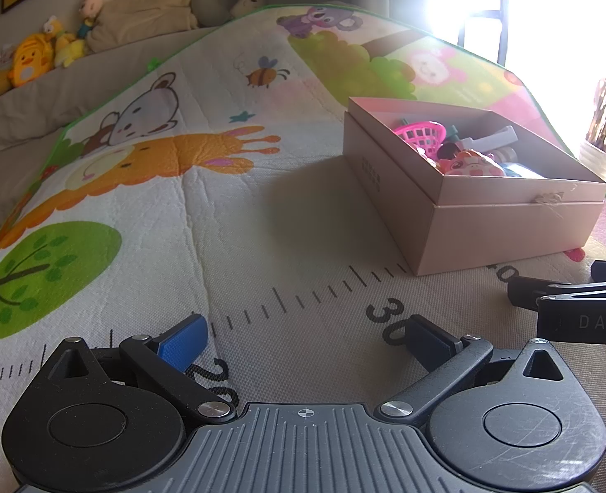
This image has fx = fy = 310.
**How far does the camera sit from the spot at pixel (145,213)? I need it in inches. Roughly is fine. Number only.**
10

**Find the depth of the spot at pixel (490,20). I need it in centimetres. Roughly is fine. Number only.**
186

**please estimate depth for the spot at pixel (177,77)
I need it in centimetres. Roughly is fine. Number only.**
57

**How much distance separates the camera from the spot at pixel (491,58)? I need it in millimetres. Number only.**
2076

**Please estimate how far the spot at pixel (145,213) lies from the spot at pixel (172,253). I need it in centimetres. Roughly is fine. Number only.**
7

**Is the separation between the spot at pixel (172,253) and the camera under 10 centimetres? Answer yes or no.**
No

